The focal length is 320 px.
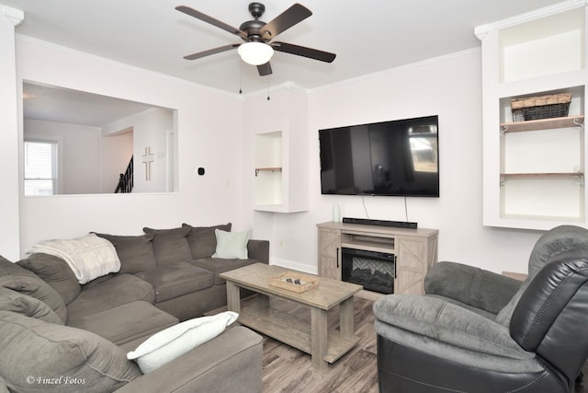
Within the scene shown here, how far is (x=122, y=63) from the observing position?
361 centimetres

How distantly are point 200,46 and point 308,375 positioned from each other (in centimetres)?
307

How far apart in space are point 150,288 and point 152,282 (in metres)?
0.17

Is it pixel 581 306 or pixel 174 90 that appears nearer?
pixel 581 306

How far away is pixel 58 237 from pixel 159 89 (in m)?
2.02

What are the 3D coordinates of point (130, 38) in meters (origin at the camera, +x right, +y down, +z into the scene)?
(-1.53, -1.49, 3.02)

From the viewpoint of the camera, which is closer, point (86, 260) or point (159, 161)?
point (86, 260)

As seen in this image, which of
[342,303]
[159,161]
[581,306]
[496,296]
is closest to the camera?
[581,306]

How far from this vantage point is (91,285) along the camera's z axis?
2.75 m

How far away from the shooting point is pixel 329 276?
4.00m

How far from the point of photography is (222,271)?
337 centimetres

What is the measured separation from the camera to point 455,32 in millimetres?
2961

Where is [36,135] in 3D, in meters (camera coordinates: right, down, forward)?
(-5.25, -1.23, 6.53)

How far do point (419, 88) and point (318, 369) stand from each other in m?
3.11

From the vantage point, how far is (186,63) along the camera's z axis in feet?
11.9

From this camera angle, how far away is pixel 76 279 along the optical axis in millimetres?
2602

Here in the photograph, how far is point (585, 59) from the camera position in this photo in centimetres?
248

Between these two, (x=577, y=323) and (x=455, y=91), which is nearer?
(x=577, y=323)

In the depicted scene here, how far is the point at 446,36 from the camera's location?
3.03 m

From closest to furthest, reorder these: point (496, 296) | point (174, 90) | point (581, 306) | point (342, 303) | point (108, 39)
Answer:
point (581, 306) → point (496, 296) → point (342, 303) → point (108, 39) → point (174, 90)

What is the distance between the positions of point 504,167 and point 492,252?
86 centimetres

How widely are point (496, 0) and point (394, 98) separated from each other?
4.95 feet

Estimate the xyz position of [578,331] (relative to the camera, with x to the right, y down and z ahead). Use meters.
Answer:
(1.14, 0.54, 1.28)
